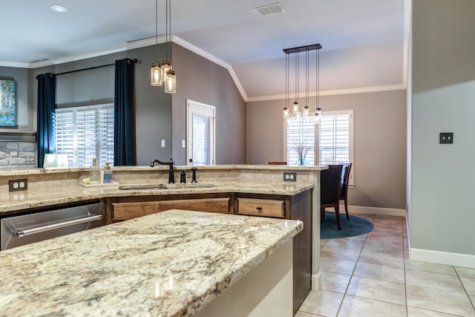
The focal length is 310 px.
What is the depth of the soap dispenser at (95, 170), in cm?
267.0
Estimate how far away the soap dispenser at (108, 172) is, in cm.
269.1
